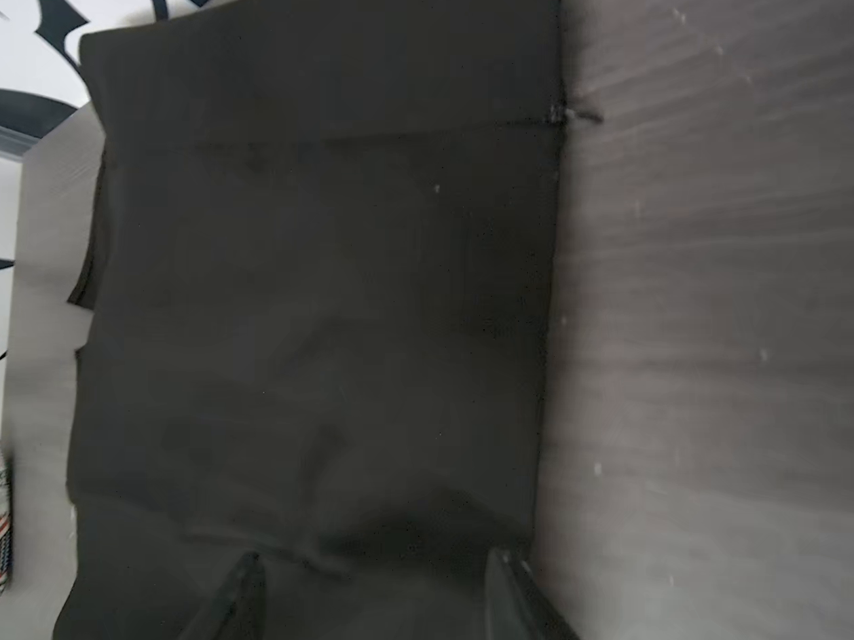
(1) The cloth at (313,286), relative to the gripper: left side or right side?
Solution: Left for the cloth at (313,286).
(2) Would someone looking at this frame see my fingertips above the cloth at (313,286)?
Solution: No.
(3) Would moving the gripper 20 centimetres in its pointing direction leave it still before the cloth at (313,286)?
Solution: no
